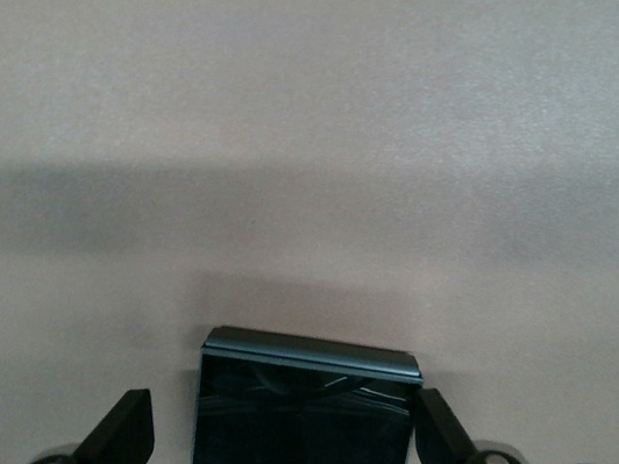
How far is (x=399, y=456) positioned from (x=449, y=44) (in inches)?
5.16

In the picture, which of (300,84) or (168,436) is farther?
(168,436)

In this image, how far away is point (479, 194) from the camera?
0.475 ft

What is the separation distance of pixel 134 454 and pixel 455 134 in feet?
0.456

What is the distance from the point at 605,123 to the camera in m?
0.139

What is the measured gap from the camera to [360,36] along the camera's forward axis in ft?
0.457

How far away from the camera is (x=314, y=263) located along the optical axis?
0.151 metres

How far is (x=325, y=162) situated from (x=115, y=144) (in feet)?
0.228

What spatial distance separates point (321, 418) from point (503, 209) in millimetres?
89

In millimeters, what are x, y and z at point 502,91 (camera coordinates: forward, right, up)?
(139, 60, 44)

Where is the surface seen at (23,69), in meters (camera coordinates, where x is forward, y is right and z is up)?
(0.147, -0.093, 0.053)

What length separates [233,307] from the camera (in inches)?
6.12

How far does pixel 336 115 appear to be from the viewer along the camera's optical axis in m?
0.143

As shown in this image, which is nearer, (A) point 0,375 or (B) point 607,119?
(B) point 607,119

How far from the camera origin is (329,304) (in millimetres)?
153

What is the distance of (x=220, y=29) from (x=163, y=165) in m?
0.047

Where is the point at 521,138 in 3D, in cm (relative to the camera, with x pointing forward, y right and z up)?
(14.1, 6.7, 2.9)

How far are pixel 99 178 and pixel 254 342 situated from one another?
0.247ft

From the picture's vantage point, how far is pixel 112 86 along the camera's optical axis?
146 mm

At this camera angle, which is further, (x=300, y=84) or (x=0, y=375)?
(x=0, y=375)

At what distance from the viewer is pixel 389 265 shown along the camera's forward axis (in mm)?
150
